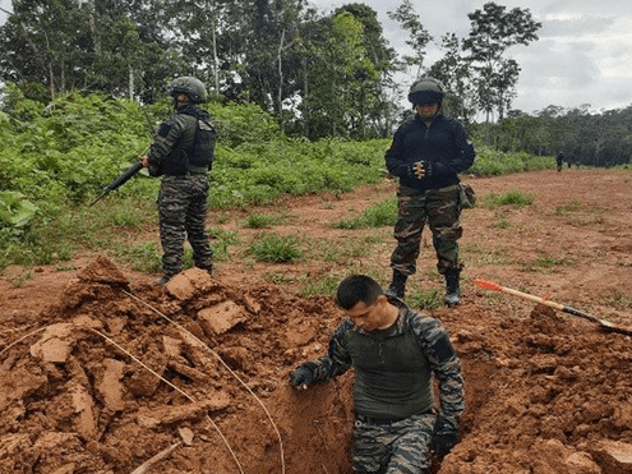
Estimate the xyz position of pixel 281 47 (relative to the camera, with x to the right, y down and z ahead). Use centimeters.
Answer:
(-183, -1014, 2966)

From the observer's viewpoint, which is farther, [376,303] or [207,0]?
[207,0]

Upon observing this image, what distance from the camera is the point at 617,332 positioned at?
3.90m

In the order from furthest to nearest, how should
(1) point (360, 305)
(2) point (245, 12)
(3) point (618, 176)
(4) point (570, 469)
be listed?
1. (2) point (245, 12)
2. (3) point (618, 176)
3. (1) point (360, 305)
4. (4) point (570, 469)

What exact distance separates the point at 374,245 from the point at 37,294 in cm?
430

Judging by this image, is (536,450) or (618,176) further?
(618,176)

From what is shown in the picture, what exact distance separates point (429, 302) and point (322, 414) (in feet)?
5.69

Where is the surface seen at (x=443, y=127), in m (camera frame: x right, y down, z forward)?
(1.13, -0.97, 4.81)

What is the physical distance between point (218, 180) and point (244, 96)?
1344 cm

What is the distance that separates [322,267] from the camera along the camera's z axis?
6585mm

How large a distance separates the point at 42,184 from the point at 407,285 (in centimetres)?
660

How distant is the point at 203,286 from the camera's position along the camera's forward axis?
13.4 ft

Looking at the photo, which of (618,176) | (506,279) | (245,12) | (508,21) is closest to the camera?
(506,279)

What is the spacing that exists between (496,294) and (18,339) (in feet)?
13.5

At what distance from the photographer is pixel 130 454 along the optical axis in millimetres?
2924

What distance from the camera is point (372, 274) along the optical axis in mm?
6169

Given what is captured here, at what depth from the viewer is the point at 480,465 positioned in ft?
8.61

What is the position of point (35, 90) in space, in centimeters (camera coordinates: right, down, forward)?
(-1040, -545, 2092)

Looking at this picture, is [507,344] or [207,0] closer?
[507,344]

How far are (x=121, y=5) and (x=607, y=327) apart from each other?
107 ft

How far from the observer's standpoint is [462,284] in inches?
229

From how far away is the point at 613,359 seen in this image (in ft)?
10.3

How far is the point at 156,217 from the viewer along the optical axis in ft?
29.8
